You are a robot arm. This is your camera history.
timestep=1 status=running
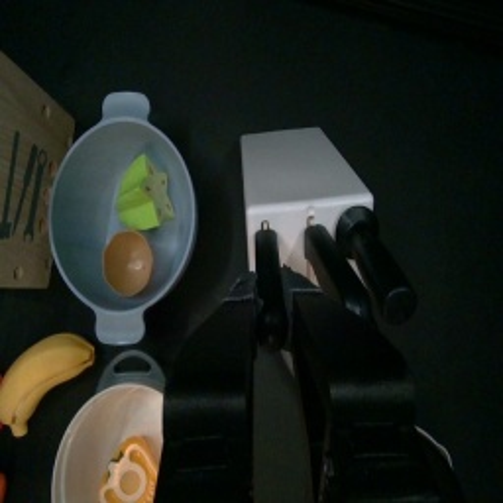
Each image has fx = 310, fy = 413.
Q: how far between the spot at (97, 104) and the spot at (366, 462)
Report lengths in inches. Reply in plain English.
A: A string stretched from the spot at (97, 104) to the spot at (366, 462) would measure 13.3 in.
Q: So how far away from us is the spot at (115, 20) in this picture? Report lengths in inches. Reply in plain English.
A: The z-distance from the camera to the spot at (115, 20) is 12.4 in.
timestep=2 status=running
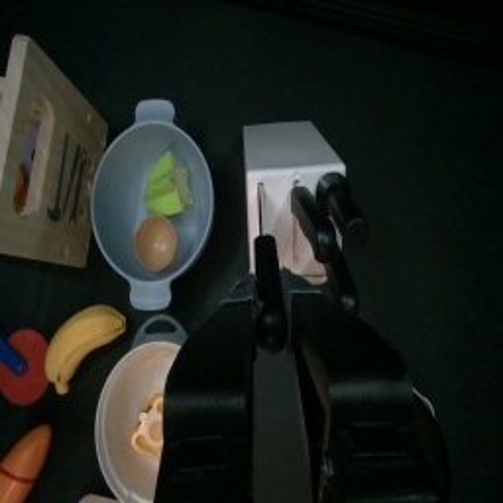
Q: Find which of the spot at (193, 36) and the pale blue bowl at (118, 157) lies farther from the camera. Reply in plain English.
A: Given the spot at (193, 36) and the pale blue bowl at (118, 157), the farther one from the lens is the spot at (193, 36).
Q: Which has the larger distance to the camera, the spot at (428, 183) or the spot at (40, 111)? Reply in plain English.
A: Comparing the spot at (428, 183) with the spot at (40, 111), the object at greater depth is the spot at (428, 183).
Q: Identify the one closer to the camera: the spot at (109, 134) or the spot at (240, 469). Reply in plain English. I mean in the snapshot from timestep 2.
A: Out of the spot at (109, 134) and the spot at (240, 469), closest to the camera is the spot at (240, 469).
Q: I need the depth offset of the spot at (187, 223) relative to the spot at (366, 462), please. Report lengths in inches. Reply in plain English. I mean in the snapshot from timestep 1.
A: The depth gap between the spot at (366, 462) and the farther spot at (187, 223) is 8.1 in.
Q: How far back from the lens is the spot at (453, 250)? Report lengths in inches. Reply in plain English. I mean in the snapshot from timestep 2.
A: The camera is separated from the spot at (453, 250) by 13.3 in.
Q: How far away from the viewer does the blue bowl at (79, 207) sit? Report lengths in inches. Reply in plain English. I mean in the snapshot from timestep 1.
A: The blue bowl at (79, 207) sits 10.5 in from the camera.
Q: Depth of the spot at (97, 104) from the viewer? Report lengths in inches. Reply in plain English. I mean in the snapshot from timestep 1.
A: The spot at (97, 104) has a depth from the camera of 12.2 in.
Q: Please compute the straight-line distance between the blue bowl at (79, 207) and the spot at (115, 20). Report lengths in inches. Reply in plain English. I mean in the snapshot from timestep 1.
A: The estimated distance from the spot at (115, 20) to the blue bowl at (79, 207) is 6.2 in.
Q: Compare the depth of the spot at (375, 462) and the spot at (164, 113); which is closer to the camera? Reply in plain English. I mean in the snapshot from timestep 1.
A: Between the spot at (164, 113) and the spot at (375, 462), the nearer to the camera turns out to be the spot at (375, 462).
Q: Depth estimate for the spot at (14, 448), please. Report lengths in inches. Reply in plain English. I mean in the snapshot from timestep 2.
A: Along the camera's viewing axis, the spot at (14, 448) is 12.1 in out.
